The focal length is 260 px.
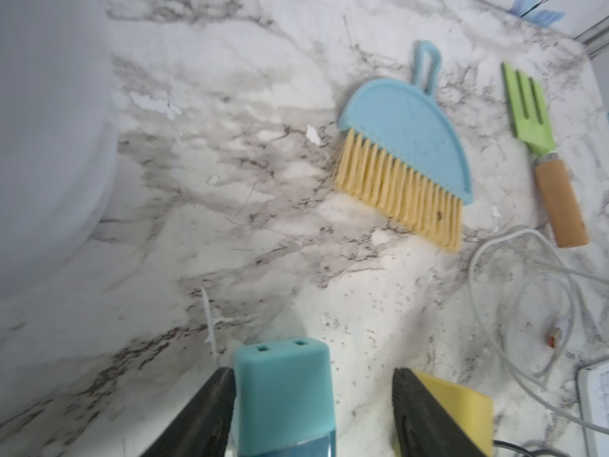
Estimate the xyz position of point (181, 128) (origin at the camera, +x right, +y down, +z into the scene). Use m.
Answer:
(-0.062, -0.047, 0.133)

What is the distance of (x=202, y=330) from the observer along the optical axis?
0.395 ft

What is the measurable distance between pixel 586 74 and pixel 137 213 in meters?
0.616

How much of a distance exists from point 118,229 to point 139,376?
0.059 meters

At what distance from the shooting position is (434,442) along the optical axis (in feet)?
0.205

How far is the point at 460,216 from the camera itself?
0.631ft

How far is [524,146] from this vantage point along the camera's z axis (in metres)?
0.269

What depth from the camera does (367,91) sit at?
0.591 ft

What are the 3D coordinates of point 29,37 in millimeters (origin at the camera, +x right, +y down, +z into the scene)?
(-118, -77, 115)

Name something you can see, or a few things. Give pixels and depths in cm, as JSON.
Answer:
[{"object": "teal adapter", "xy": [282, 392], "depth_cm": 9.5}]

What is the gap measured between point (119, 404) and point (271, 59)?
0.183 metres

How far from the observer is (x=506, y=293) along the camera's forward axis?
21.4 cm

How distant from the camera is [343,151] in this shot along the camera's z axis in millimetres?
160

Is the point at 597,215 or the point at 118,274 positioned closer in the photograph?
the point at 118,274

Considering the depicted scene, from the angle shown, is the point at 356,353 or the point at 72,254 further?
the point at 356,353

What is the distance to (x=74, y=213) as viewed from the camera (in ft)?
0.360

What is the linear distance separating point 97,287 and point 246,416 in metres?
0.078

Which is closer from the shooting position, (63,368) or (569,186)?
(63,368)
